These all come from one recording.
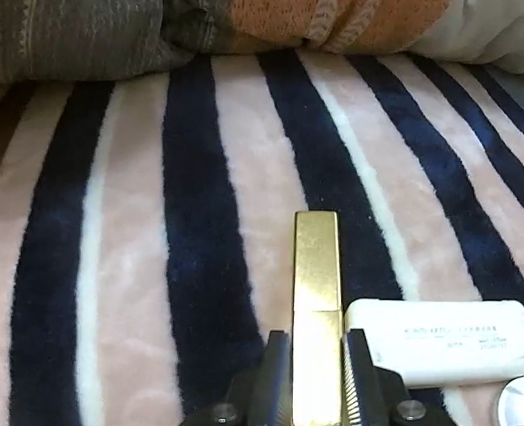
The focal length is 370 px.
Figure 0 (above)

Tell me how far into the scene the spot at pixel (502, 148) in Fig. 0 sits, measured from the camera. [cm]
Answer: 22.7 cm or so.
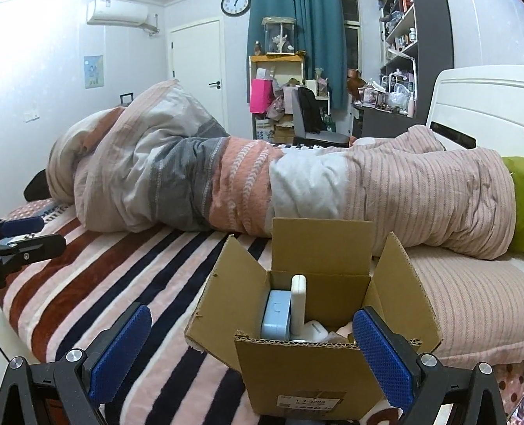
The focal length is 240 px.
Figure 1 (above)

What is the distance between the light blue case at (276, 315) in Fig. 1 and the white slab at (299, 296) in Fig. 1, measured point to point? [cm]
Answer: Roughly 3.6 cm in a straight line.
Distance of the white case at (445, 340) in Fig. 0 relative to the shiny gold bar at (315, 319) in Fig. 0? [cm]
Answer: Approximately 5.3 cm.
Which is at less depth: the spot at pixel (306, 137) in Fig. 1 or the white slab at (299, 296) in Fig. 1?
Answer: That would be the white slab at (299, 296) in Fig. 1.
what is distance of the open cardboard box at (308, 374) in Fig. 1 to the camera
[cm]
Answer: Roughly 14.7 cm.
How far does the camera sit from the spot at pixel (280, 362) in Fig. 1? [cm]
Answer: I'd estimate 14.4 cm.
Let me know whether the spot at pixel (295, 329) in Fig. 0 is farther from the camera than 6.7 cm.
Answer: Yes.
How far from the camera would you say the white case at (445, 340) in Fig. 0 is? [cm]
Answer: Depth: 12.5 cm.
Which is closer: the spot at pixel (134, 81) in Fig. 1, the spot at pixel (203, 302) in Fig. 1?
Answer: Closer: the spot at pixel (203, 302) in Fig. 1
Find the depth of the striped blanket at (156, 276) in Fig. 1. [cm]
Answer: 43.0 cm from the camera.
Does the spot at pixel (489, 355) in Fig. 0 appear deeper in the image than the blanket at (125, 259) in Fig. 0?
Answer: No.
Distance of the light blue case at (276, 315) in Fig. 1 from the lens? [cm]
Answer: 26.7 cm or so.
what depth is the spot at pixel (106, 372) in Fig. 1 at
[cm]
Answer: Depth: 5.4 cm.
